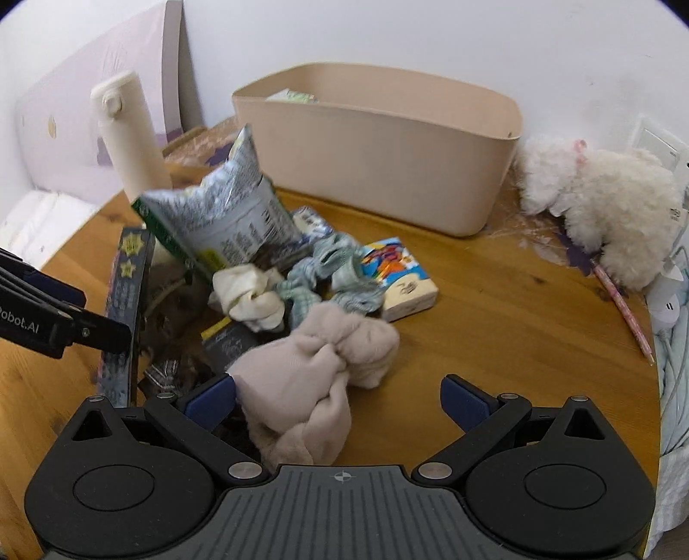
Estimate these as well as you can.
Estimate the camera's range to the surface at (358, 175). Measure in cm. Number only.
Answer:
26.3
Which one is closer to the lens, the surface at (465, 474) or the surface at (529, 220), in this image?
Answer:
surface at (465, 474)
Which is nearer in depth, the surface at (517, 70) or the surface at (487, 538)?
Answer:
surface at (487, 538)
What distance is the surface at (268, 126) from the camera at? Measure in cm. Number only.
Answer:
25.3
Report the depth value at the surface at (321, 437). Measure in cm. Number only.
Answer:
13.7
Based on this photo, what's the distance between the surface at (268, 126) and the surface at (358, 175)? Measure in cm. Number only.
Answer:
9.5
